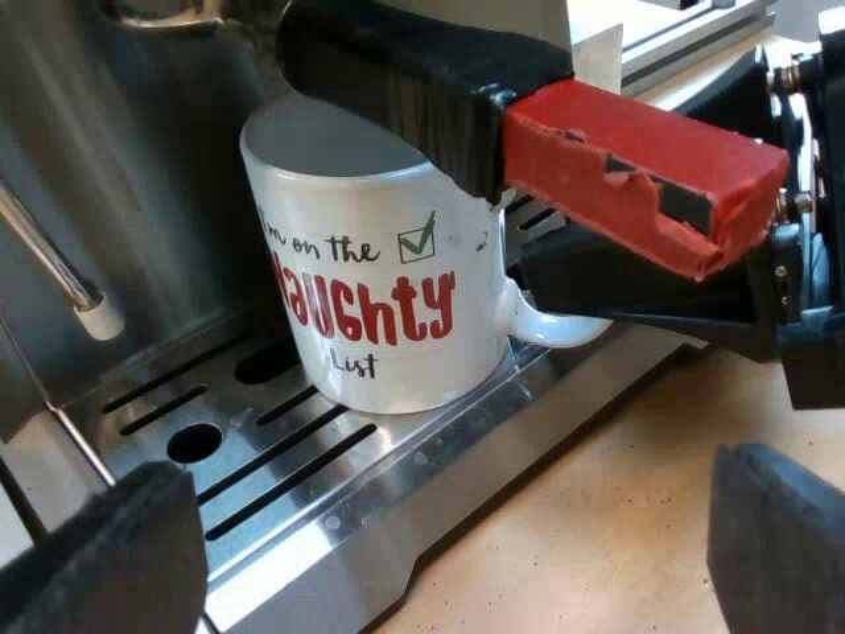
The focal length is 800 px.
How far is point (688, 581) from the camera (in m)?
0.287
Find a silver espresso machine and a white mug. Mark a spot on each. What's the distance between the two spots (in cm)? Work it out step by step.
Silver espresso machine: at (148, 350), depth ≈ 32.1 cm
White mug: at (403, 304), depth ≈ 25.8 cm
Difference across the image ≈ 10.5 cm
Depth difference = 32.1 - 25.8 = 6.3 cm
Total distance = √(difference across the image² + depth difference²) = √(10.5² + 6.3²) = 12.2 cm
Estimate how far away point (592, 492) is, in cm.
32.0
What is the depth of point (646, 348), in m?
0.331
